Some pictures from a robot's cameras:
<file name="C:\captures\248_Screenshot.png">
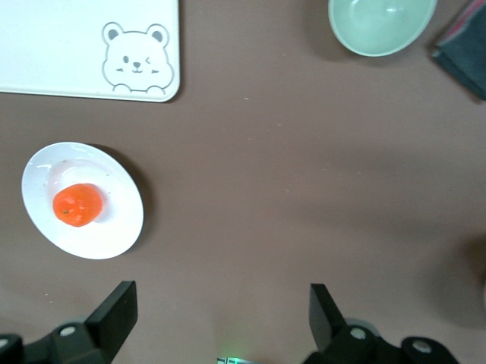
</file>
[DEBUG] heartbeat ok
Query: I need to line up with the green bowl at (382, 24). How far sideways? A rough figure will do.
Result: Right 8 in
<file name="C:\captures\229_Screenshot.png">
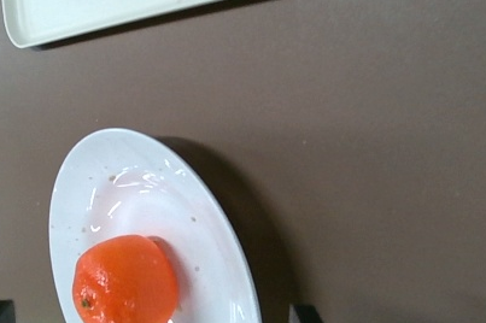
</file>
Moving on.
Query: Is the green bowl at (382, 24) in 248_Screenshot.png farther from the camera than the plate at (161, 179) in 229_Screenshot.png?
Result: Yes
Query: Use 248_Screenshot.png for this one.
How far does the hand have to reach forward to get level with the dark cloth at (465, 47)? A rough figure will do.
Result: 9 in
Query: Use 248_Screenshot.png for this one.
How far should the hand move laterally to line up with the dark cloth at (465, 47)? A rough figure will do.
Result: Right 12 in
